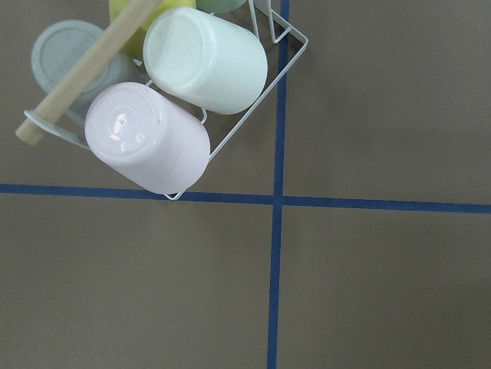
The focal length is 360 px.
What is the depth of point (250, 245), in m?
0.383
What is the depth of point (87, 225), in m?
0.389
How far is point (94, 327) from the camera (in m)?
0.381
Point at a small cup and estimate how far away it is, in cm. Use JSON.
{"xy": [139, 132], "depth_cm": 23.0}
